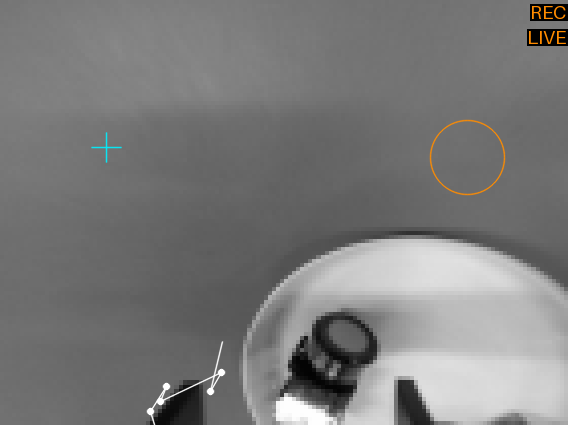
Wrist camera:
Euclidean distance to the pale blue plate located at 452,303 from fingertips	3.6 in
